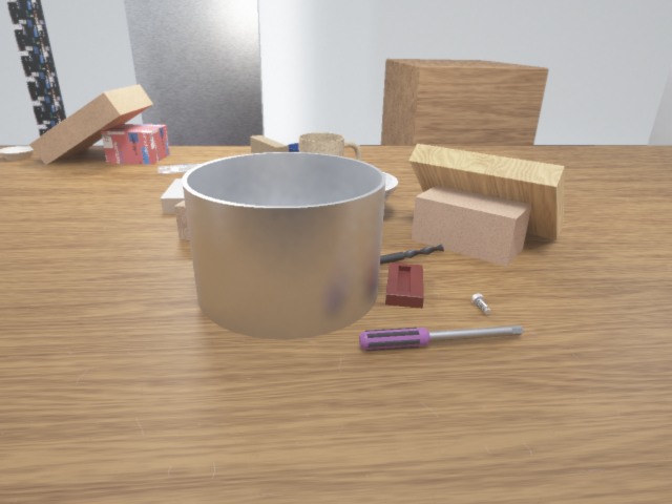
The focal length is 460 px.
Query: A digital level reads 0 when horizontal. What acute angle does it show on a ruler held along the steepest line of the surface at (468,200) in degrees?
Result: 0°.
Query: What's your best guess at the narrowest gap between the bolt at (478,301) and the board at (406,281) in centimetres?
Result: 5 centimetres.
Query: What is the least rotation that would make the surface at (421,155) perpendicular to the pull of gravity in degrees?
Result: 44°.
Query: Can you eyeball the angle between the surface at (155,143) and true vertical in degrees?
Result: 1°.
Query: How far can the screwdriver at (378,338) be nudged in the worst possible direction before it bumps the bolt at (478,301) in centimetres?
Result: 3 centimetres.
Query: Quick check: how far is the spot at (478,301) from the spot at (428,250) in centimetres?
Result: 12 centimetres.
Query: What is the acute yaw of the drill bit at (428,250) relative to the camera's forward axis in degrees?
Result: 64°.
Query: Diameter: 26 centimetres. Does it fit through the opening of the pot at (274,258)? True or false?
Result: False.
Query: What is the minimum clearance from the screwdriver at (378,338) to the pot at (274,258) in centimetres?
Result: 3 centimetres.
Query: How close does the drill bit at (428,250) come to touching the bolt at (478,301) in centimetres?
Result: 11 centimetres.
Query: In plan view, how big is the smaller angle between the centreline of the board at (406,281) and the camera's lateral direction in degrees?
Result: 81°.
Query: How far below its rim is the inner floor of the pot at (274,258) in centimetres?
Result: 11 centimetres.
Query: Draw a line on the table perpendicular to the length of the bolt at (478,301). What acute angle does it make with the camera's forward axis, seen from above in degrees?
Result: 83°.
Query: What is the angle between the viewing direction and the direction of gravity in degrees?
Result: 65°.
